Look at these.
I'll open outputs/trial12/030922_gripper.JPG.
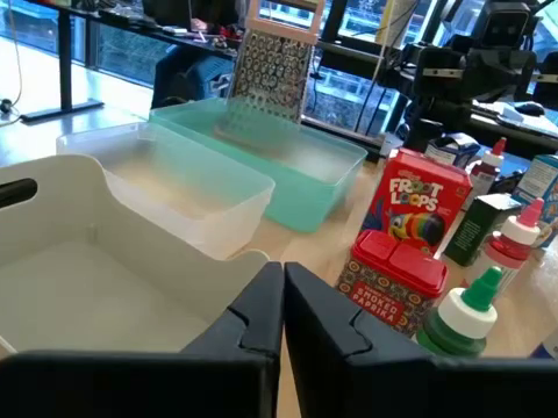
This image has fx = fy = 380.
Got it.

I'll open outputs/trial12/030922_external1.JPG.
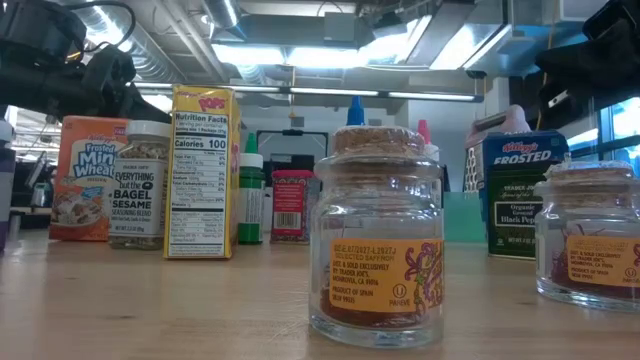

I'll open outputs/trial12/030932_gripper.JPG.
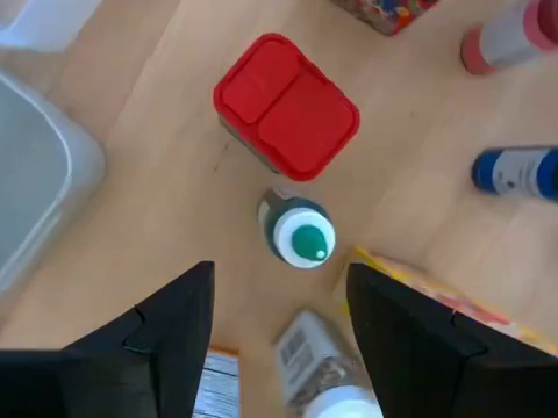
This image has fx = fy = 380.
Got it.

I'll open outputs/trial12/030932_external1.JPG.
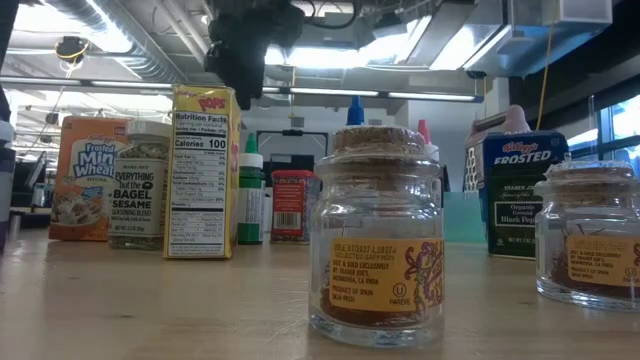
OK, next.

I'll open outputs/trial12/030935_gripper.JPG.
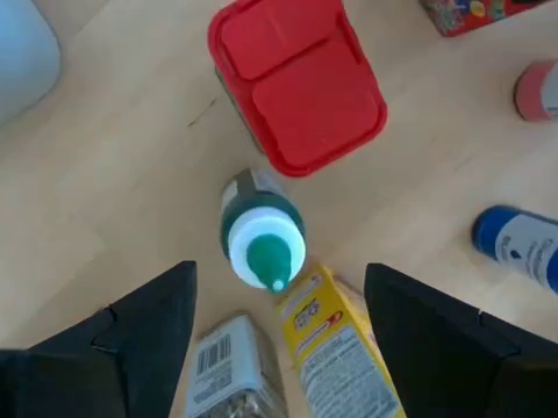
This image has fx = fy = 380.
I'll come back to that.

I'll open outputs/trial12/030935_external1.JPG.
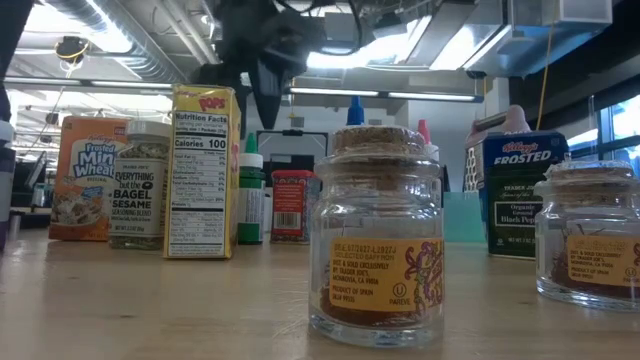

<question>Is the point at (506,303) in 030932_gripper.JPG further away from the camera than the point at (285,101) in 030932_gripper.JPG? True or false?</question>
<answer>True.</answer>
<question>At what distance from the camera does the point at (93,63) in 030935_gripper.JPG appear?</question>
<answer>From the lens, the point at (93,63) in 030935_gripper.JPG is about 195 mm away.</answer>
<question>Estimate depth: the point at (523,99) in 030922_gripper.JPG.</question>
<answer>The camera's distance to the point at (523,99) in 030922_gripper.JPG comes out to 503 mm.</answer>
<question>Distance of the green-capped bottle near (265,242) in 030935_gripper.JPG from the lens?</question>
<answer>Relative to the camera, the green-capped bottle near (265,242) in 030935_gripper.JPG sits at a depth of 128 mm.</answer>
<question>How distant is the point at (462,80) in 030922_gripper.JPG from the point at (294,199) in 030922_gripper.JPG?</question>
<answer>A straight line from the point at (294,199) in 030922_gripper.JPG to the point at (462,80) in 030922_gripper.JPG would be 295 mm long.</answer>
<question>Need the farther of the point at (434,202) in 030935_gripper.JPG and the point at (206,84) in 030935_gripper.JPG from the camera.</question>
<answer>Ranking the point at (434,202) in 030935_gripper.JPG and the point at (206,84) in 030935_gripper.JPG by depth, the farther comes out as the point at (434,202) in 030935_gripper.JPG.</answer>
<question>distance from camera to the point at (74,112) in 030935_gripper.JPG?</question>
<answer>Seen from the camera, the point at (74,112) in 030935_gripper.JPG lies at a depth of 199 mm.</answer>
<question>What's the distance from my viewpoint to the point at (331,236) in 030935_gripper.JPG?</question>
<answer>Seen from the camera, the point at (331,236) in 030935_gripper.JPG lies at a depth of 238 mm.</answer>
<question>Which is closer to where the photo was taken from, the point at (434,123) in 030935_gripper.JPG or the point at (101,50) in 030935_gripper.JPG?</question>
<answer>Between the point at (101,50) in 030935_gripper.JPG and the point at (434,123) in 030935_gripper.JPG, the nearer to the camera turns out to be the point at (101,50) in 030935_gripper.JPG.</answer>
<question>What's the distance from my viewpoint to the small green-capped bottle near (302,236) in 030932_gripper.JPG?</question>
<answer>The z-distance from the camera to the small green-capped bottle near (302,236) in 030932_gripper.JPG is 172 mm.</answer>
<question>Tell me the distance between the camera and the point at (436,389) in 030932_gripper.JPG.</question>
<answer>The distance from the camera to the point at (436,389) in 030932_gripper.JPG is 67 mm.</answer>
